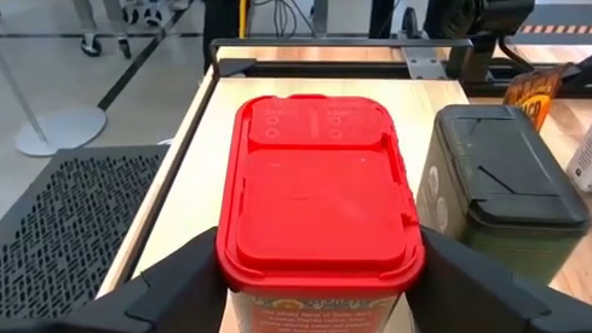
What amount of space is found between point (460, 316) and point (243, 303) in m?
0.047

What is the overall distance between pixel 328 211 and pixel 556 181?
0.228 ft

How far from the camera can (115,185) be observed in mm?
671

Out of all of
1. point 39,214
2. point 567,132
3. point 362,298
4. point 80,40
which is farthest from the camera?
point 80,40

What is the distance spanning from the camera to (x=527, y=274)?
0.115 m

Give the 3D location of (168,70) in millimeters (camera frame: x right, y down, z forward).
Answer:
(-742, -557, 2266)

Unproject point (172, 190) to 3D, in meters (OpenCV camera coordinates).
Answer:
(-0.074, 0.014, 0.231)

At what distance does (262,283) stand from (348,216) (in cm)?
2.5

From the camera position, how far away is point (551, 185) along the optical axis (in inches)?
4.39

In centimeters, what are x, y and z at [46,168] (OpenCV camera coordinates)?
(-46.4, 0.4, 70.9)

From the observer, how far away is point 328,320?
9.7 cm

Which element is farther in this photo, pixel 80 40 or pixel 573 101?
pixel 80 40

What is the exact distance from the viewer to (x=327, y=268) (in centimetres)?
8.5

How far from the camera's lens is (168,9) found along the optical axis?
2.788 m

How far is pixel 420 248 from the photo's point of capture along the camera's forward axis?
0.090 m

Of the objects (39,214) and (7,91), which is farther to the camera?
(7,91)

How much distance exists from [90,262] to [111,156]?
25.0cm

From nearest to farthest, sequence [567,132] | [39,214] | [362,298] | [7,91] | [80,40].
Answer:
[362,298] → [567,132] → [39,214] → [7,91] → [80,40]

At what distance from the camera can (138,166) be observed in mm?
711

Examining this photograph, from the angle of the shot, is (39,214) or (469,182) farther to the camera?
(39,214)

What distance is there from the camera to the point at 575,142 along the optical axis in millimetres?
496

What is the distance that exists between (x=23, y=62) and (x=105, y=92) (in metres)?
0.784

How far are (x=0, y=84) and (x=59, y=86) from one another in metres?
0.375
